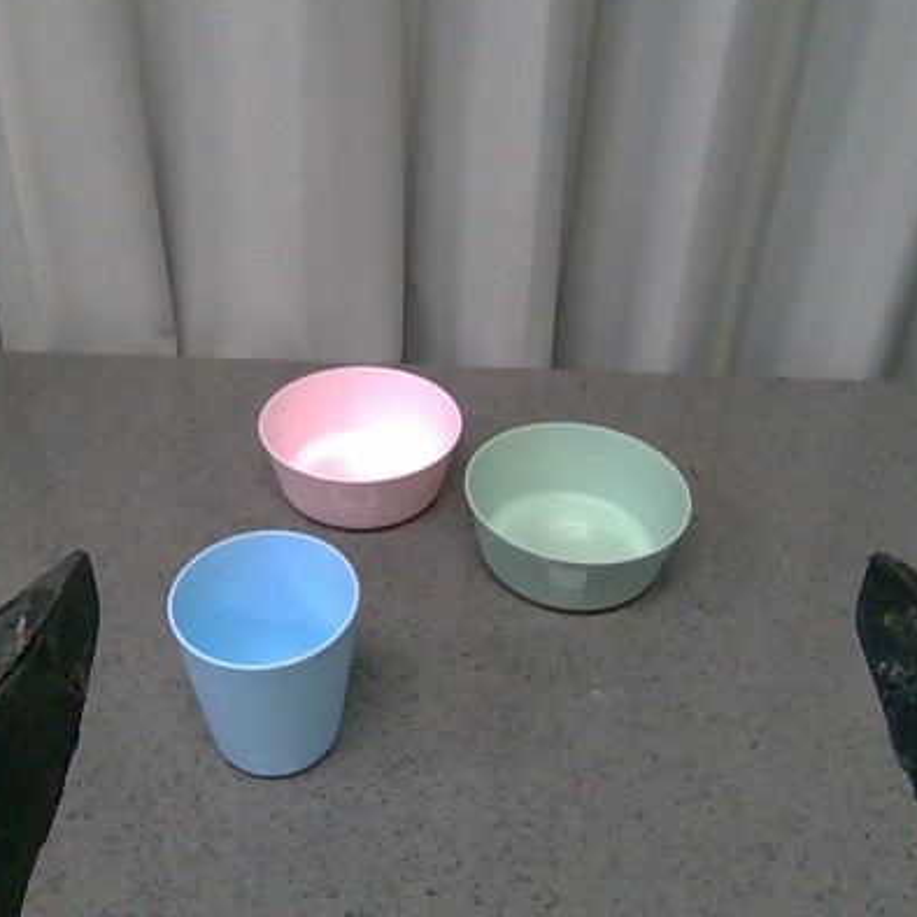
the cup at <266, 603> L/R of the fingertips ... left
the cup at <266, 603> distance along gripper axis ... 233 mm
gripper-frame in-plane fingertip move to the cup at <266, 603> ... left by 62 mm / down by 231 mm
